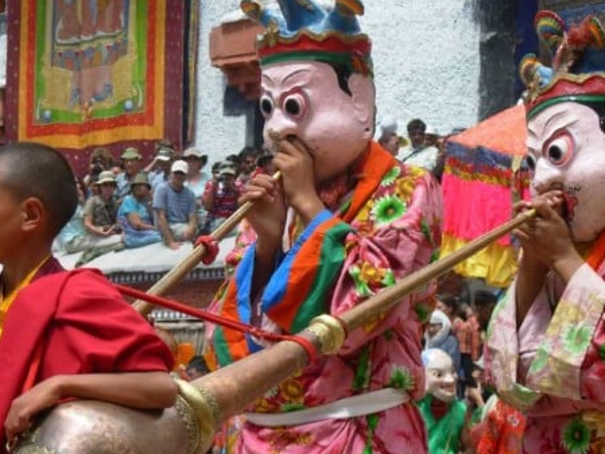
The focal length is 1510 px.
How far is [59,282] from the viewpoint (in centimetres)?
268

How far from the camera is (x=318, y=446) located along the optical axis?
3.97 metres

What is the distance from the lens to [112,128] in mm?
15254

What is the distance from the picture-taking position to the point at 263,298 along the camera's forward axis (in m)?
3.96

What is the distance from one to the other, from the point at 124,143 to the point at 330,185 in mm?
11015

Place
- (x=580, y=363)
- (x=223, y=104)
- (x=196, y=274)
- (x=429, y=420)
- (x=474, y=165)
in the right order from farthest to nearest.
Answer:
(x=223, y=104)
(x=196, y=274)
(x=474, y=165)
(x=429, y=420)
(x=580, y=363)

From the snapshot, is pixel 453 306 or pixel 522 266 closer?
pixel 522 266

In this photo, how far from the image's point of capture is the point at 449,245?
9446mm

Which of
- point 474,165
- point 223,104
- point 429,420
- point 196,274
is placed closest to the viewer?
point 429,420

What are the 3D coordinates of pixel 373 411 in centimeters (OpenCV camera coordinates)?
(19, 49, 401)

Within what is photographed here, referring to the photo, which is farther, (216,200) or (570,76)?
(216,200)

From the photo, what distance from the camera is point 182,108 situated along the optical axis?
1442cm

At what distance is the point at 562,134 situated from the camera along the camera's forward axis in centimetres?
389

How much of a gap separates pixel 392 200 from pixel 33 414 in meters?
1.83

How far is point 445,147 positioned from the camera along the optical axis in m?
10.1

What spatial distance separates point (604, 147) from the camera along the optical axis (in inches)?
151

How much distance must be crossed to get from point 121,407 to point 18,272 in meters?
0.83

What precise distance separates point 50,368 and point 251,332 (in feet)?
1.44

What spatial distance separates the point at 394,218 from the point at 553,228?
0.50 m

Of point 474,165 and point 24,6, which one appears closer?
point 474,165

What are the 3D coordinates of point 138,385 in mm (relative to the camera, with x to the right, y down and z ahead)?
(-270, 261, 2490)

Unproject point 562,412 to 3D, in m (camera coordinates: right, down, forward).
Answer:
(0.66, 0.47, 3.81)

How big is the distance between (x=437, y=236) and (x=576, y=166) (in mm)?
492
